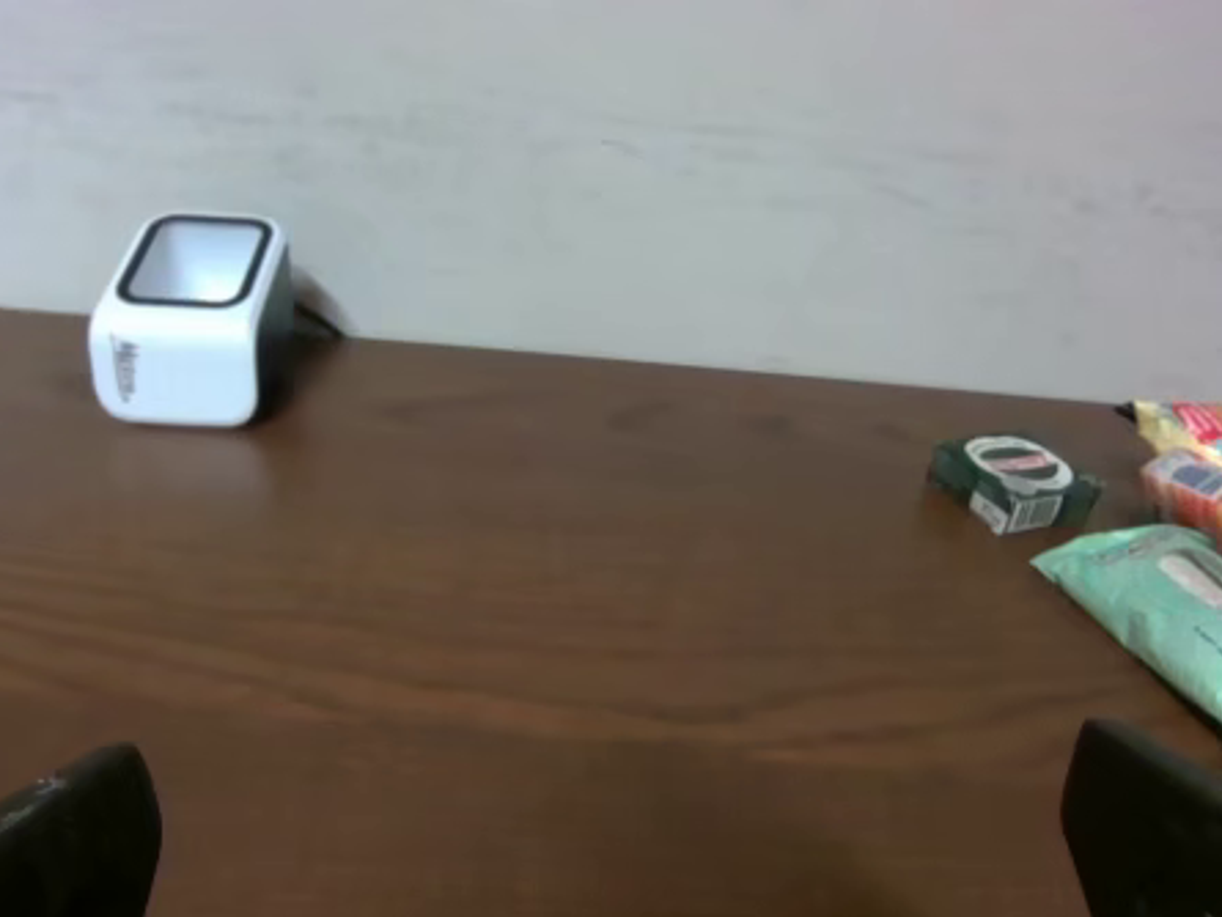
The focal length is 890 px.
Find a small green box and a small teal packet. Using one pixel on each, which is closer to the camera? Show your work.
Small green box: pixel (1000, 470), depth ≈ 46.9 cm
Small teal packet: pixel (1179, 602), depth ≈ 37.4 cm
Compare the depths: 37.4 < 46.9
Answer: small teal packet
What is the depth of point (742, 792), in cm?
30.4
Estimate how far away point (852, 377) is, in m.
0.621
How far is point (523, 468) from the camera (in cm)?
48.0
